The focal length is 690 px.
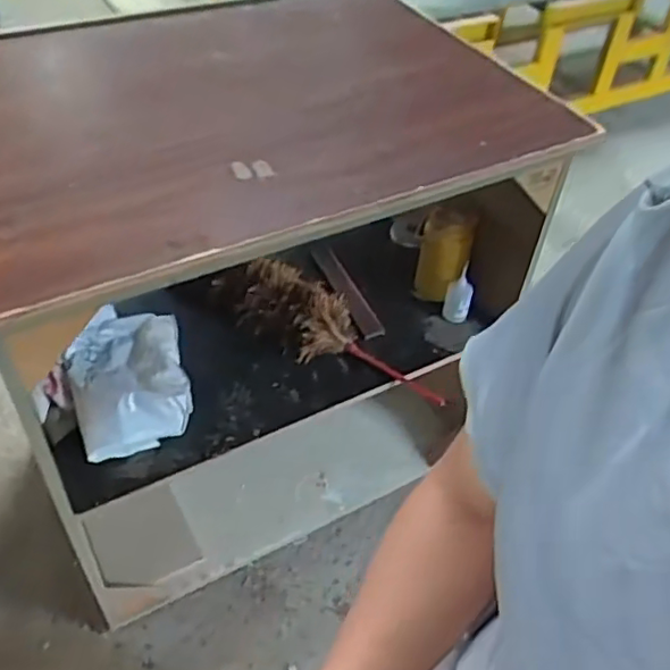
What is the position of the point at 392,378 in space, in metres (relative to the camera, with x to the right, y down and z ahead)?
(0.107, 0.082, 1.290)

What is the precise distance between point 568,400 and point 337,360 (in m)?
1.047

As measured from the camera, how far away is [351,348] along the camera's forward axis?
1310mm

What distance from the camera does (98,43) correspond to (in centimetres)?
126.6

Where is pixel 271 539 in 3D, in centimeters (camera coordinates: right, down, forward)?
(-13.9, 45.2, 152.4)

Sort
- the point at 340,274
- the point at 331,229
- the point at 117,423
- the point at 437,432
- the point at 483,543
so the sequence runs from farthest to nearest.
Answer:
the point at 437,432 > the point at 340,274 > the point at 117,423 > the point at 331,229 > the point at 483,543

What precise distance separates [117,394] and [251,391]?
23.6 centimetres

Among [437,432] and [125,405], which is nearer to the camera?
[125,405]

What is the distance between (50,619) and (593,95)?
2497mm

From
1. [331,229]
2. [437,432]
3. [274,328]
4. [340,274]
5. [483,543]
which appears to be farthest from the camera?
[437,432]

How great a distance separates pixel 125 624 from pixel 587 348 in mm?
1345

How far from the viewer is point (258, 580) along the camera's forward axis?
1.461m

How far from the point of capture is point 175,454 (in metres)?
1.145

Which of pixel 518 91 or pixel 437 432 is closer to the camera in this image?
pixel 518 91

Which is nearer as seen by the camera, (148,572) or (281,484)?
(148,572)

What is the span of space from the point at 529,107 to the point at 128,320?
0.780 metres

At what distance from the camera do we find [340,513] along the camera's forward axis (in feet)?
5.236

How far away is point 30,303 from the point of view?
76.4 centimetres

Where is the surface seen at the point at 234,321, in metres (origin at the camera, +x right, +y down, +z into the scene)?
(-0.192, -0.025, 1.321)

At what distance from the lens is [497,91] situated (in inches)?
44.32

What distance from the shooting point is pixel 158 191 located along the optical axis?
0.930 m

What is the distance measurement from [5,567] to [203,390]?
27.28 inches

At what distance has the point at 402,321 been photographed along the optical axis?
1.367 meters
